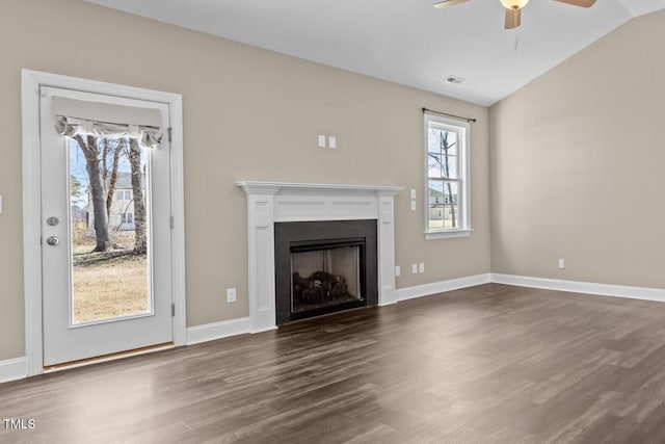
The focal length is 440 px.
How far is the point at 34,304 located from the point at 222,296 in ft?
4.68

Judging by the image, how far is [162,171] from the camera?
3.65 meters

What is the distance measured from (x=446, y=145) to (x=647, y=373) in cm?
401

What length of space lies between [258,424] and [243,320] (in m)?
1.91

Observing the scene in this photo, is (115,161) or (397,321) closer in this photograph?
(115,161)

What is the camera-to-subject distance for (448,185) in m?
6.25

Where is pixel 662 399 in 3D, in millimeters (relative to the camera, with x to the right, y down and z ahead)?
(1822, 981, 2412)

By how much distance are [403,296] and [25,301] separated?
389 centimetres

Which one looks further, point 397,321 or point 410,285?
point 410,285

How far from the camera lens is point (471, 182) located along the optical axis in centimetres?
645

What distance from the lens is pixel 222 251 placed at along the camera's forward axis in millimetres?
3982

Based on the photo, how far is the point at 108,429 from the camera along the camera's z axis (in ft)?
7.19

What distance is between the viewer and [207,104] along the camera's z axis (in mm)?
3885

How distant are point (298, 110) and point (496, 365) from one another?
300 cm

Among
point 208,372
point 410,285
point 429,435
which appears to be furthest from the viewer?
point 410,285

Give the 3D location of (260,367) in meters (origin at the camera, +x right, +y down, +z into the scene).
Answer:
(-0.51, 1.03, 3.09)

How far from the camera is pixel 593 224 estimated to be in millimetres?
5578

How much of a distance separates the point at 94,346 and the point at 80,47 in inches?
88.3

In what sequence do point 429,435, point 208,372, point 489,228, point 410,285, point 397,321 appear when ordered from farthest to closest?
point 489,228 → point 410,285 → point 397,321 → point 208,372 → point 429,435

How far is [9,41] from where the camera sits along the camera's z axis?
299 centimetres

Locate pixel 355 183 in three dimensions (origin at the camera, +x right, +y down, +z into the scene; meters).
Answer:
(0.27, -0.45, 5.06)

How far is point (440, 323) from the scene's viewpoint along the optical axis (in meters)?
4.23
